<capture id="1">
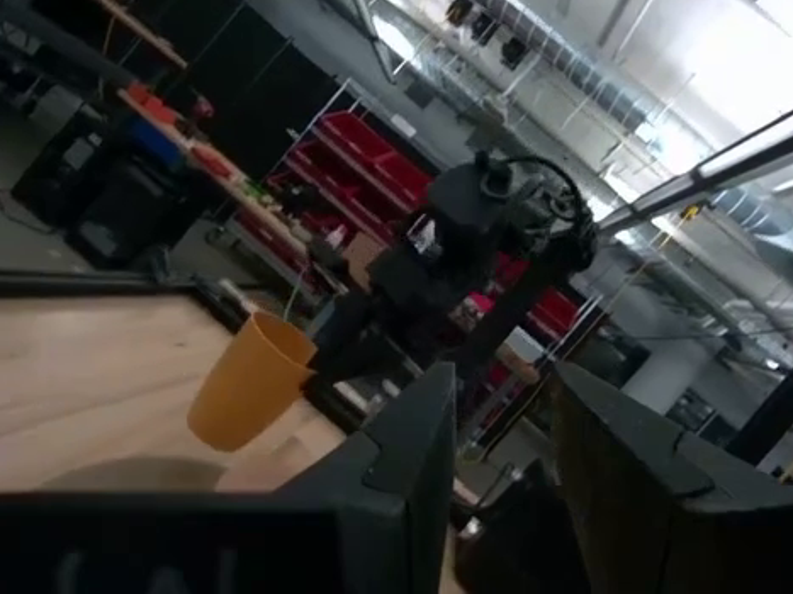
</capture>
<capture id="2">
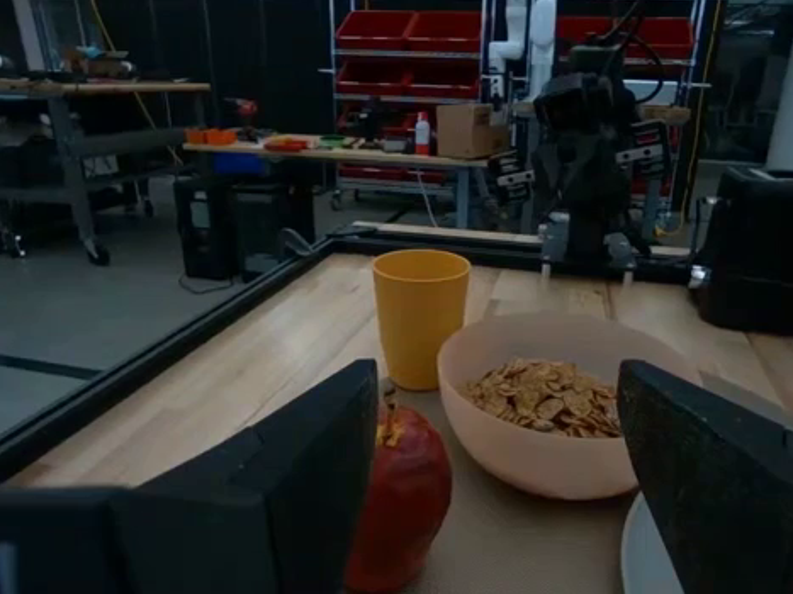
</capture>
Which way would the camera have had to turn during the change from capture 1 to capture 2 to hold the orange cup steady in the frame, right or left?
Right
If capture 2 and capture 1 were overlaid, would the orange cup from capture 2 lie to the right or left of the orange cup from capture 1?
Right
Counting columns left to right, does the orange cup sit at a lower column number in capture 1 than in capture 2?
Yes
